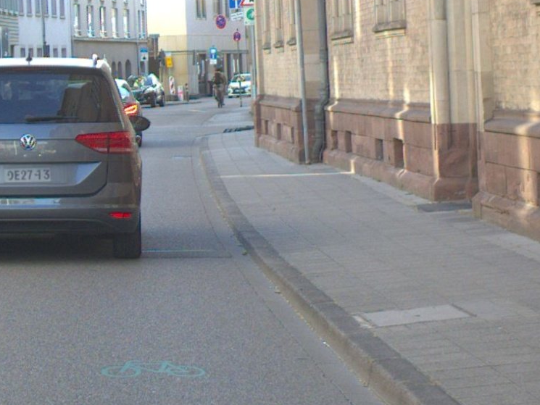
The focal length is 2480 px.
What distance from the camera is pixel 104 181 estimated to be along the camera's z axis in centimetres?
1858

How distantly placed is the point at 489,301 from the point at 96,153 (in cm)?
480

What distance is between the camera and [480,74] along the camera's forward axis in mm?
23742

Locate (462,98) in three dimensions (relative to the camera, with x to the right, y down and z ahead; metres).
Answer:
(1.83, -0.98, 23.76)

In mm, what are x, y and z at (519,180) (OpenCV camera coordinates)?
(2022, -181, 20351)

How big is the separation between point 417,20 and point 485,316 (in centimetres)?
1426

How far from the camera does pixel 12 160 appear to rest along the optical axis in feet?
60.8

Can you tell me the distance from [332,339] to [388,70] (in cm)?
1654

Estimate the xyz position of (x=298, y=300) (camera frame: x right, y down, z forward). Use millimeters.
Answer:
(185, 642, 16487)

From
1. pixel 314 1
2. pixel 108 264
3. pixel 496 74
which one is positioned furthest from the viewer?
pixel 314 1

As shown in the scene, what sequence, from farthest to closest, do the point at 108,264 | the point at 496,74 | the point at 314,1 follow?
1. the point at 314,1
2. the point at 496,74
3. the point at 108,264

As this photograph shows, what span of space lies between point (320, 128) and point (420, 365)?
933 inches

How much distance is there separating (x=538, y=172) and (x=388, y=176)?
1026cm

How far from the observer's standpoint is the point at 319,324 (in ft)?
49.3

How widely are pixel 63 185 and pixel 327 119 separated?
16970 mm

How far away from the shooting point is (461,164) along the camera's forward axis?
2380 centimetres

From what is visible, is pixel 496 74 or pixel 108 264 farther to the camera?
pixel 496 74

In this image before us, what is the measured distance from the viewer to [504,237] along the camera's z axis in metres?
19.3

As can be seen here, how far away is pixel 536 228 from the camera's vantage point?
19119 mm

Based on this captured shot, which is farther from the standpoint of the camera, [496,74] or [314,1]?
[314,1]

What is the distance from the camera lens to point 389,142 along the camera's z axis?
1184 inches

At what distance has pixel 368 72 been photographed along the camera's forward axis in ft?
109
